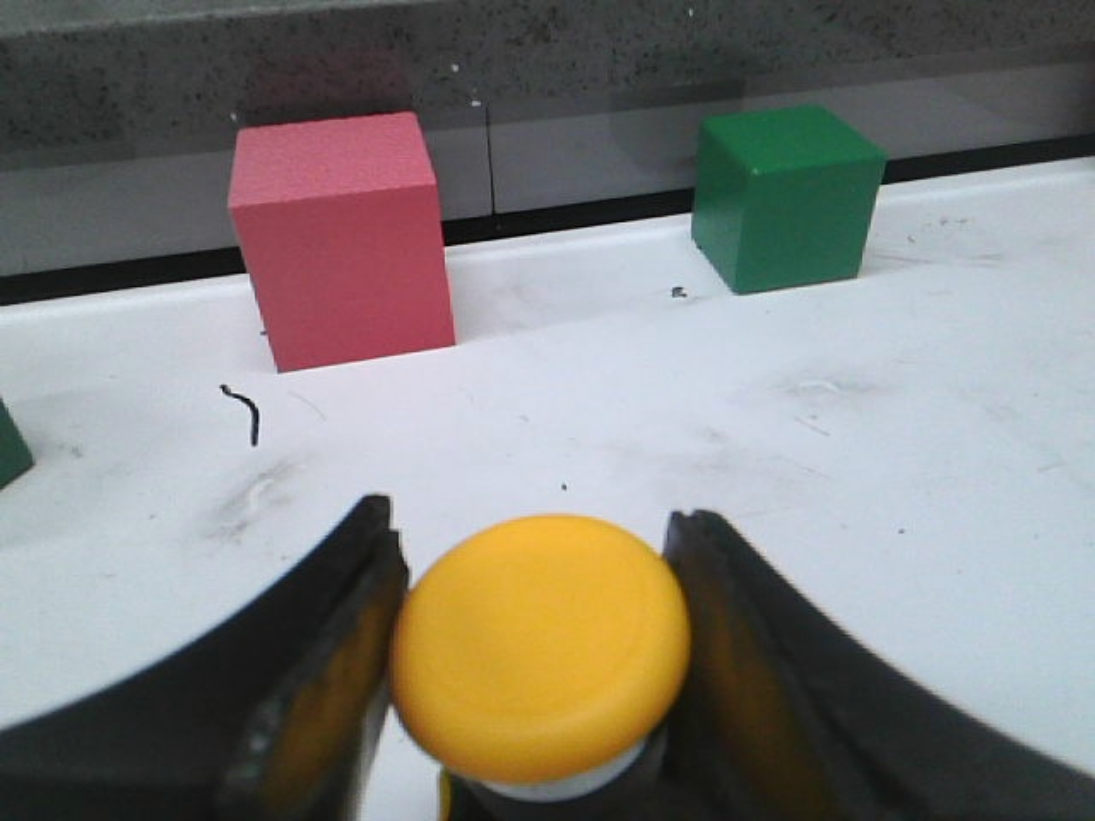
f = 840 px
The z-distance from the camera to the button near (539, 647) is 97 millimetres.
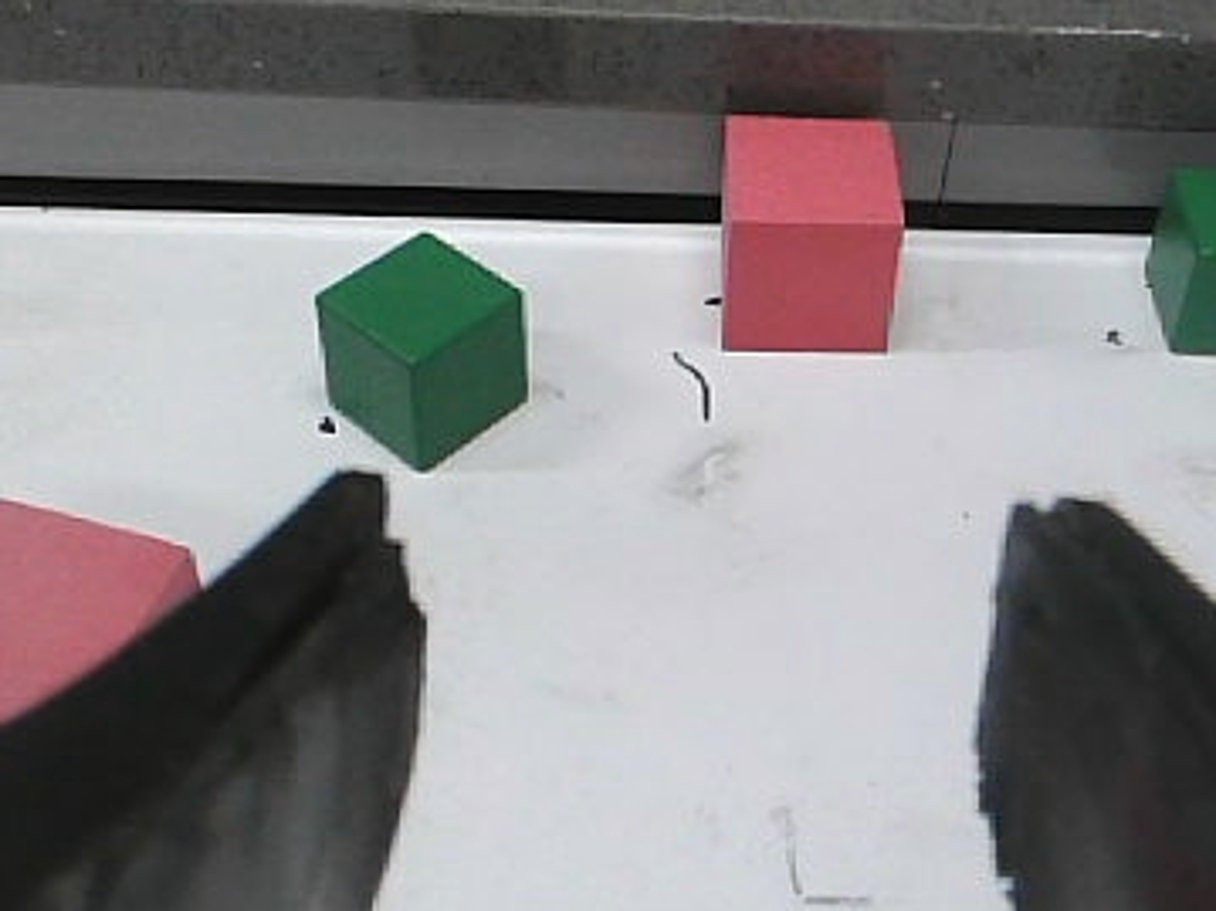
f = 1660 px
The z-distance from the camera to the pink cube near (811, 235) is 553 millimetres.
